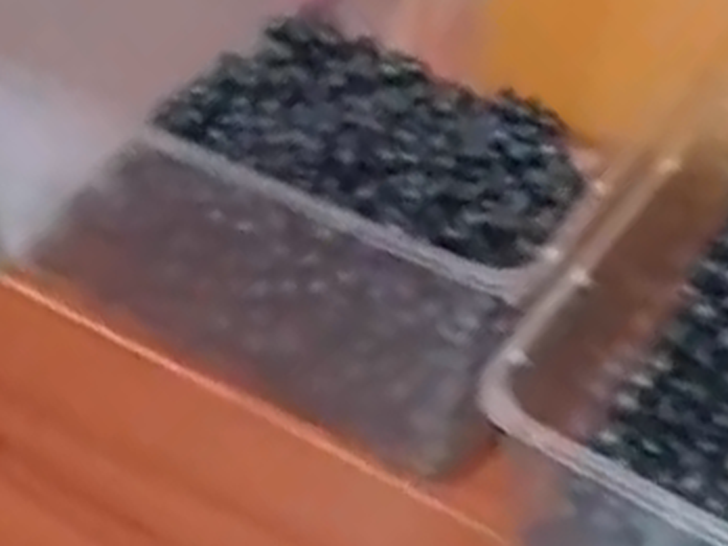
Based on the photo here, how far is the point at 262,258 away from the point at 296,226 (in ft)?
0.07

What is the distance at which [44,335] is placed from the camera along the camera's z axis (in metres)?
0.57

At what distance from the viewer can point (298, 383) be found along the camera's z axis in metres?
0.52

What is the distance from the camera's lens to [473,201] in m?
0.59

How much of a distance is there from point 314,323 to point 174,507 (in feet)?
0.33

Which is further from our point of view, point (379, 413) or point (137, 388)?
point (137, 388)

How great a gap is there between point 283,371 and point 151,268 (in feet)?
0.35

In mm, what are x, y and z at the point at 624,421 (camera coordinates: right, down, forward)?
(105, 60, 492)

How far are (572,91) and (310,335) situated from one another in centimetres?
25.3

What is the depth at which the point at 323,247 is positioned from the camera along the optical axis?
56.1cm

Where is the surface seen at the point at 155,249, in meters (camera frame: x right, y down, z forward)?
(-0.102, -0.011, 0.595)

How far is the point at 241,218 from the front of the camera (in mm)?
570

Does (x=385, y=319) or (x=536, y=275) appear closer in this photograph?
(x=536, y=275)

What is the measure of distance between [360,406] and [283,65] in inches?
10.42

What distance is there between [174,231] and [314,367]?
120mm

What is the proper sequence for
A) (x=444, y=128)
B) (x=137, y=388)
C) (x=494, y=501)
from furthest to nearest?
1. (x=444, y=128)
2. (x=137, y=388)
3. (x=494, y=501)

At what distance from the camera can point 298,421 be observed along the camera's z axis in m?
0.53

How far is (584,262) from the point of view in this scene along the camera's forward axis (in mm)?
417

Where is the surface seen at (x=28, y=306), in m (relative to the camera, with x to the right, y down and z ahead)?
(-0.159, 0.016, 0.576)

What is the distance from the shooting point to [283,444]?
0.58 metres

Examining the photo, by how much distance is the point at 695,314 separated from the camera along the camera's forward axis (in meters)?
0.53

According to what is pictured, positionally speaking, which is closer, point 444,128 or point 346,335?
point 346,335

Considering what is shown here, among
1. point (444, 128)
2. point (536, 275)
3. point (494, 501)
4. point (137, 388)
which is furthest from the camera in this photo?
point (444, 128)
